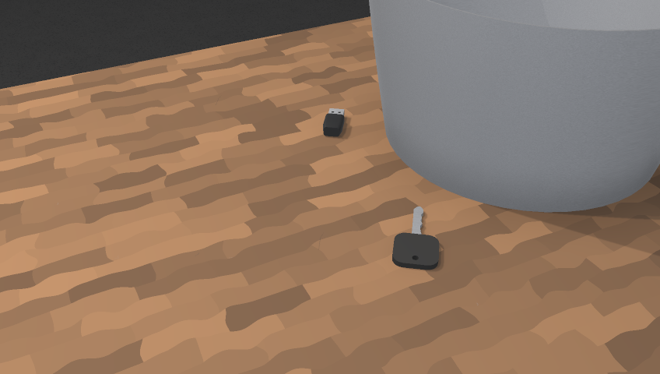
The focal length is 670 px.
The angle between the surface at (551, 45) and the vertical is 6°.
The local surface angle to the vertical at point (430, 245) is 90°.
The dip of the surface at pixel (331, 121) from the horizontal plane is 2°.
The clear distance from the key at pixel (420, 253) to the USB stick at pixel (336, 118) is 10.2 centimetres.
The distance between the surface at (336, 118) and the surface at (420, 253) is 15.5 centimetres.
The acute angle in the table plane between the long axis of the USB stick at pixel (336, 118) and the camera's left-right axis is 82°.
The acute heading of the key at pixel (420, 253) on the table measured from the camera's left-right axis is 81°.
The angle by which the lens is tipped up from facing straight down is 53°.
